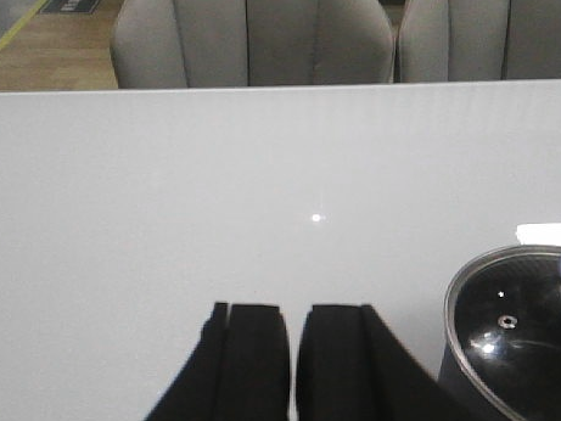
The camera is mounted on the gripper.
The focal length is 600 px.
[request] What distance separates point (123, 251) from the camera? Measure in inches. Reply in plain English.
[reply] Approximately 22.1in.
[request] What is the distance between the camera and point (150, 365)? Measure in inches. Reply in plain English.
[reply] It's roughly 17.8in from the lens.
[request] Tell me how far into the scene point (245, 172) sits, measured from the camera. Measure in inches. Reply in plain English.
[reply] Roughly 26.7in.
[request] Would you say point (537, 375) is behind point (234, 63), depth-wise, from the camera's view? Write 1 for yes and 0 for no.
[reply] 0
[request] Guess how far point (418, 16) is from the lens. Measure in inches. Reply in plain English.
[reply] Its depth is about 41.3in.
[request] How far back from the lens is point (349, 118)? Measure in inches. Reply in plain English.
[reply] 30.9in, roughly.
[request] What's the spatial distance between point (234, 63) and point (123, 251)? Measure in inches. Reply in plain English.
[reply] It's about 25.4in.
